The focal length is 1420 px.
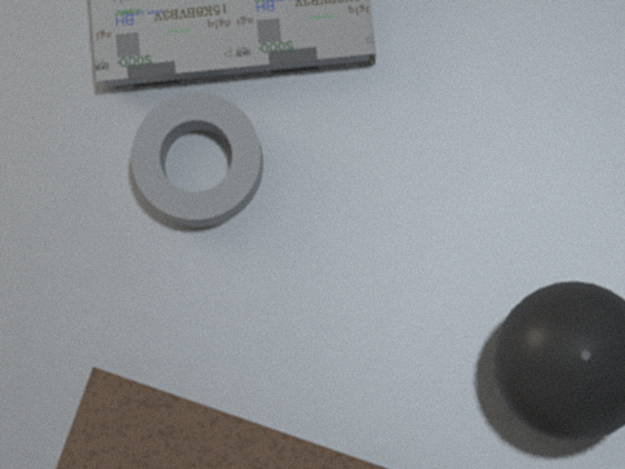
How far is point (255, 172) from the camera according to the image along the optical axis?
617mm

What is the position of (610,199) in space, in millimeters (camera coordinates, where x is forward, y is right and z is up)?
(629, 133, 16)

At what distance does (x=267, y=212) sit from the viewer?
0.634m

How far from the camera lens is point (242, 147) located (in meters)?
0.619

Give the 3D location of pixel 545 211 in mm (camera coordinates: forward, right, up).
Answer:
(629, 104, 10)

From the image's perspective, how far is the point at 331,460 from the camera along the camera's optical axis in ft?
1.918

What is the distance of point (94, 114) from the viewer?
64.4cm

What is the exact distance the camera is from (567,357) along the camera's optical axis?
553 millimetres

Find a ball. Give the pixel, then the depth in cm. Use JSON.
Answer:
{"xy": [573, 361], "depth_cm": 55.2}

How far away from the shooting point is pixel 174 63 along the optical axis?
2.060 feet

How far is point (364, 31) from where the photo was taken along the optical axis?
0.627 meters
